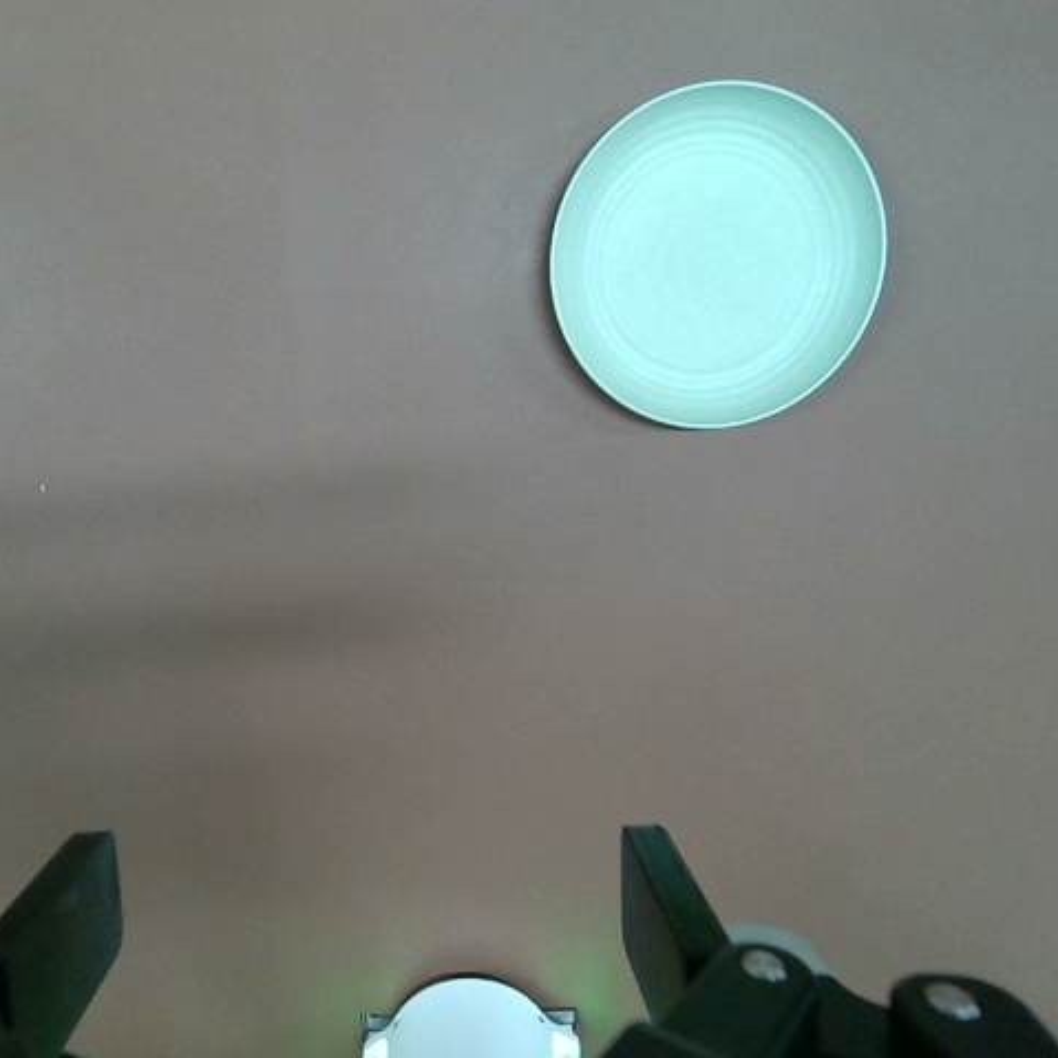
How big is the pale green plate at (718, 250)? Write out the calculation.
True span ≈ 22.4 cm
Edges: (718, 82), (718, 427)
Span in the image = 427 - 82 = 345 px
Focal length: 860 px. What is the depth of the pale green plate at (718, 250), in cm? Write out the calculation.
Depth = focal length * true span / span in the image = 860 * 22.4 / 345 = 55.8 cm
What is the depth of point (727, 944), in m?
0.11
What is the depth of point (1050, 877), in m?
0.68
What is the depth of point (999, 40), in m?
0.55
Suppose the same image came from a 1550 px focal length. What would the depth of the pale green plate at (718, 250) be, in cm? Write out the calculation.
Depth = focal length * true span / span in the image = 1550 * 22.4 / 345 = 100.6 cm
